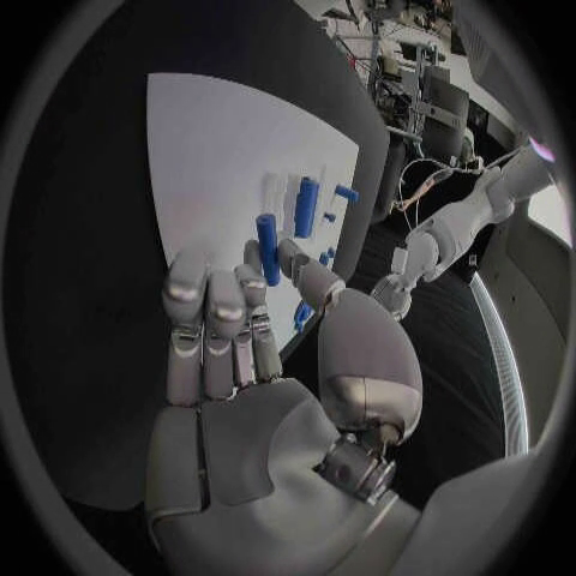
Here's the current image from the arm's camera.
real distance the spot at pixel 147,259 to the spot at pixel 220,163 (cm):
8
real distance the spot at pixel 304,195 to the spot at pixel 150,303 (cm):
18
real distance the spot at pixel 247,160 to the spot at pixel 153,409 (cm):
25
farther from camera (the spot at pixel 247,160 vs the spot at pixel 304,195):
spot at pixel 304,195
